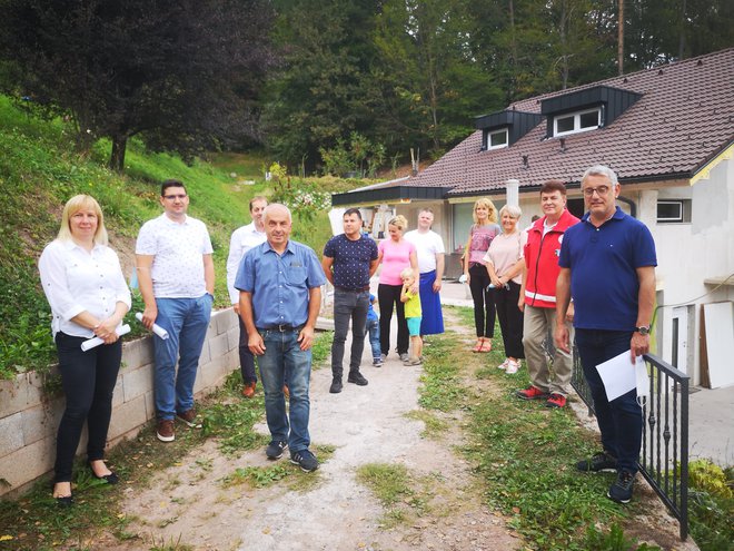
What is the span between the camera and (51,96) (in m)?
9.97

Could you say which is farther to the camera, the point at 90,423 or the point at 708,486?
the point at 708,486

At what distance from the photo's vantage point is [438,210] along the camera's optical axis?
55.6 ft

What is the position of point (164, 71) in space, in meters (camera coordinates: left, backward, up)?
(3.92, -10.55, 3.93)

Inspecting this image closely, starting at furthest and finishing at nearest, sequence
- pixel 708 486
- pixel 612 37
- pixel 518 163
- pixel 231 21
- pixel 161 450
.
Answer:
1. pixel 612 37
2. pixel 518 163
3. pixel 231 21
4. pixel 708 486
5. pixel 161 450

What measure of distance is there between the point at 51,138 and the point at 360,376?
333 inches

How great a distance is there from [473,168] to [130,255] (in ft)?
41.8

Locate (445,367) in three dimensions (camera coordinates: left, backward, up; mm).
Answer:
(-875, -6105, -1030)

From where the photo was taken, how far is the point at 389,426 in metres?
4.44

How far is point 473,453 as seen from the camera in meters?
3.97

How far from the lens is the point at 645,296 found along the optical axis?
3.10 meters

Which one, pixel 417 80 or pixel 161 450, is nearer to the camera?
pixel 161 450

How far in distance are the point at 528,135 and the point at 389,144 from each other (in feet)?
55.9

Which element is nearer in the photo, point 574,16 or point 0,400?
point 0,400

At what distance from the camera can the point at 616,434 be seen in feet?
11.1

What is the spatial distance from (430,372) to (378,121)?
97.1 feet

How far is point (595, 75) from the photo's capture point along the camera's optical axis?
2944 cm

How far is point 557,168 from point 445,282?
4077mm

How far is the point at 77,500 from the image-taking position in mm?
3248

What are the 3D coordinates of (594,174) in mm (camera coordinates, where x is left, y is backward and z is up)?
(-1369, -3293, 609)

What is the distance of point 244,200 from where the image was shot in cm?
2230

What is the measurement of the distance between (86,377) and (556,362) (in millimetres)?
3620

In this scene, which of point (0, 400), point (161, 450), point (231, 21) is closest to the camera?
point (0, 400)
